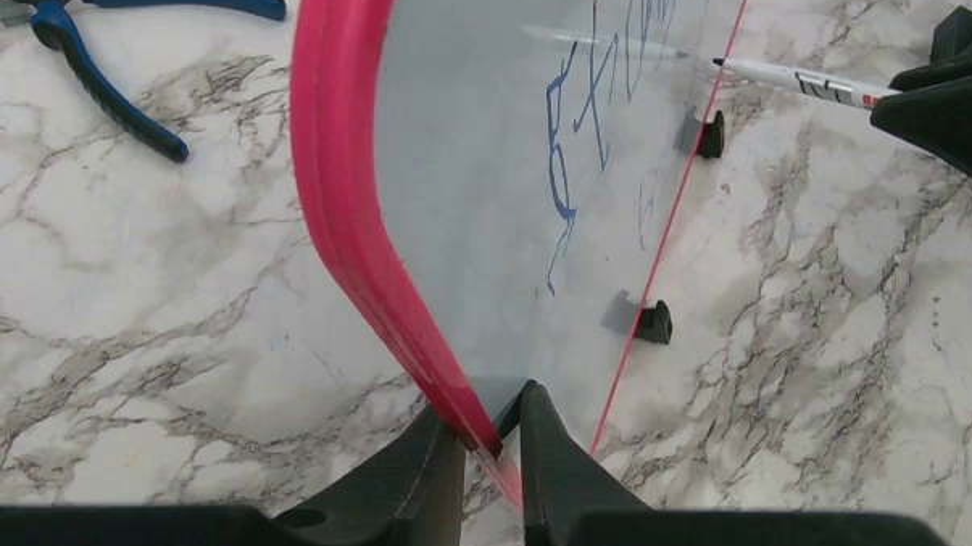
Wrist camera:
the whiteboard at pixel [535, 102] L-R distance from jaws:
0.01 meters to the right.
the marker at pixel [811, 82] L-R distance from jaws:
0.13 meters to the right.
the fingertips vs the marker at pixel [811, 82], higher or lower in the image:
Lower.
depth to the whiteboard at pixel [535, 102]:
0.11 meters.
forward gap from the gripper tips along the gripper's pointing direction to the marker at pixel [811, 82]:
0.17 meters.
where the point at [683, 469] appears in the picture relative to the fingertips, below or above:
Below.
